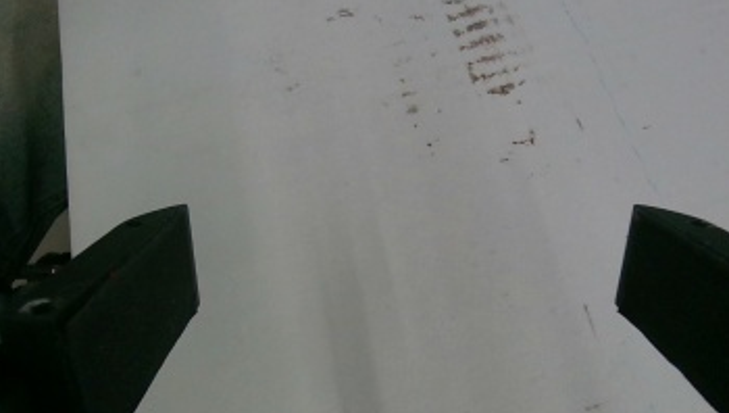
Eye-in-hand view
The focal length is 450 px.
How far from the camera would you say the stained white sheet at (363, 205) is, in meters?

Around 0.233 meters.

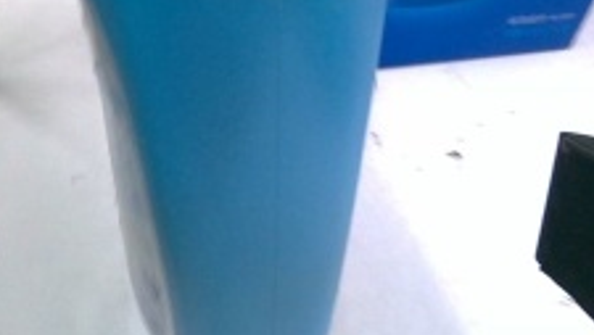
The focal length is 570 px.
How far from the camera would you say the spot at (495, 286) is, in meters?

Around 0.261 meters.

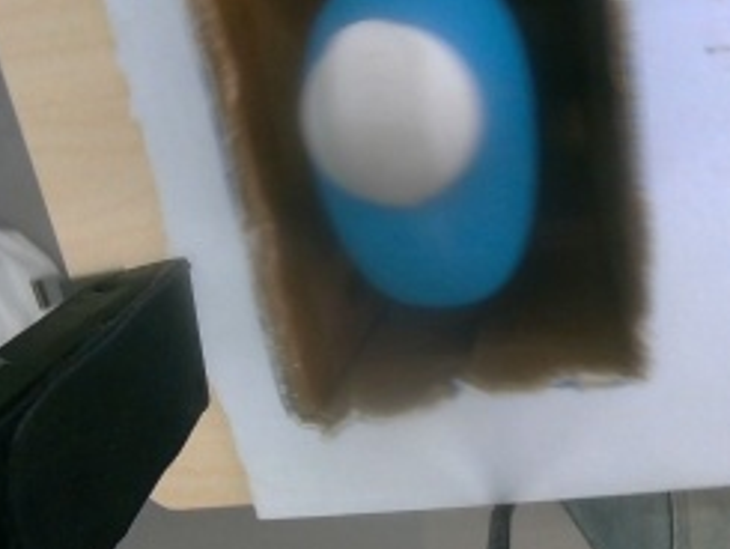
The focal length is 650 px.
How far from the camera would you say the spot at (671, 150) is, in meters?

Around 0.279 meters.

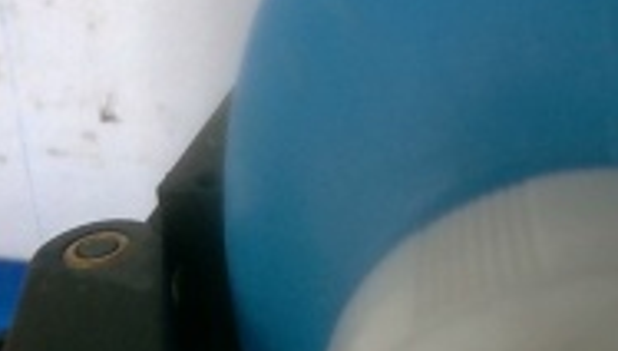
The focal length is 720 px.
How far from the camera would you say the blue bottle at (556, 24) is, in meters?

Around 0.072 meters.

